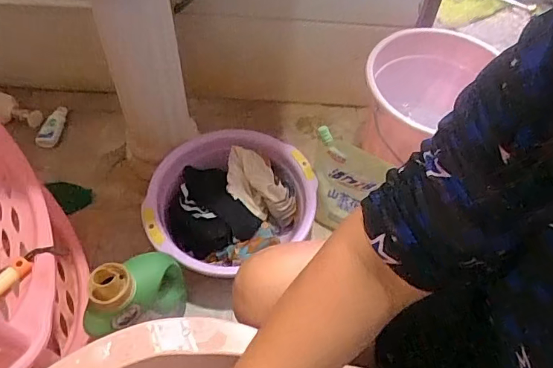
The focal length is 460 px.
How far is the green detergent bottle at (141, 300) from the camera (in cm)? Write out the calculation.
Edge pixels: (83, 317), (186, 289)
True size ≈ 17.7 cm
Apparent size = √((186 − 83)² + (317 − 289)²) = 107 px
Depth = focal length × true size / apparent size = 460 × 17.7 / 107 = 76.1 cm
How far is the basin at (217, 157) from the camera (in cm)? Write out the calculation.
Edge pixels: (141, 203), (317, 203)
True size ≈ 37.3 cm
Apparent size = 317 − 141 = 176 px
Depth = focal length × true size / apparent size = 460 × 37.3 / 176 = 97.5 cm
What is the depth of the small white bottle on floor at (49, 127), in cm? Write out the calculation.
Edge pixels: (62, 106), (44, 148)
True size ≈ 11.4 cm
Apparent size = √((62 − 44)² + (148 − 106)²) = 46 px
Depth = focal length × true size / apparent size = 460 × 11.4 / 46 = 114.0 cm
